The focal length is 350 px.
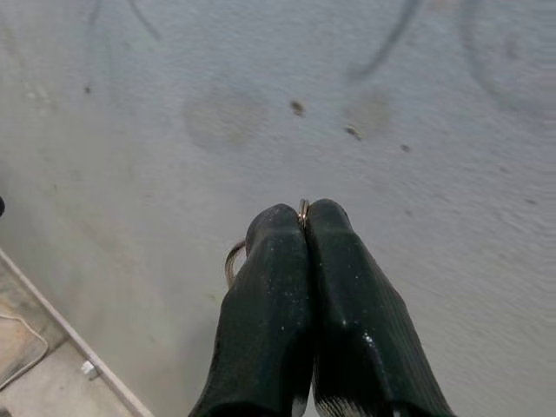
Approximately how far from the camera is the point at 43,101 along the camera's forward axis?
42.1 cm

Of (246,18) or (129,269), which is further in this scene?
(129,269)

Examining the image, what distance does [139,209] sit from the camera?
14.35 inches

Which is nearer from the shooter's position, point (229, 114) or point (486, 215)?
point (486, 215)

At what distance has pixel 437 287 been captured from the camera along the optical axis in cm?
18.6

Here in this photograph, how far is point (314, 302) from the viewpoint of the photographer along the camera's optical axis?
63 mm

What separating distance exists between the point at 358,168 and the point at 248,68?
0.087 meters

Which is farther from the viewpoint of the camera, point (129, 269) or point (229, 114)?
point (129, 269)

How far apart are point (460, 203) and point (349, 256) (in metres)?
0.116

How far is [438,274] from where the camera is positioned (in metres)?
0.182

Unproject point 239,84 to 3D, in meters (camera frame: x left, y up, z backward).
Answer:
(0.023, 0.073, -0.215)

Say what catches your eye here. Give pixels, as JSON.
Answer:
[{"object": "key ring", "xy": [232, 261]}]

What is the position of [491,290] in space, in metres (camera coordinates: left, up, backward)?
(-0.103, -0.042, -0.168)

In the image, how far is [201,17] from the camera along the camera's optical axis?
21.2 cm

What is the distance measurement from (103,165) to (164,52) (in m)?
0.182

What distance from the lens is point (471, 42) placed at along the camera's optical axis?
0.133m

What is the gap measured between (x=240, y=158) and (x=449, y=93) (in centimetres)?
13.7

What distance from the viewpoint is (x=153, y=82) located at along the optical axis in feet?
0.871
